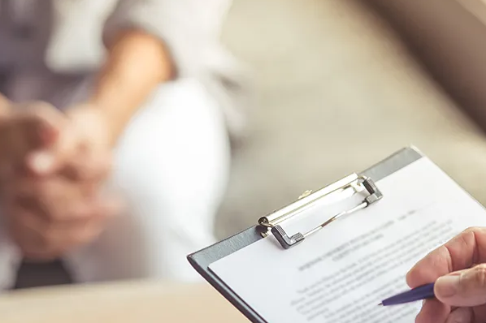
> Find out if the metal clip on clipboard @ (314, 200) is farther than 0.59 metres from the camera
Yes.
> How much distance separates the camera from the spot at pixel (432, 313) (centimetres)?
Approximately 102.6 centimetres.
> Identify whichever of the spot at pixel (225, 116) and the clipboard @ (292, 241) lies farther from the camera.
The spot at pixel (225, 116).
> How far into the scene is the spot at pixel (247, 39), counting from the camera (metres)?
Approximately 2.285 metres.
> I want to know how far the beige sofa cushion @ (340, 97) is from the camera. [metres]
Approximately 2.108 metres.
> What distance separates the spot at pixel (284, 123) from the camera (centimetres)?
Approximately 204.8 centimetres.
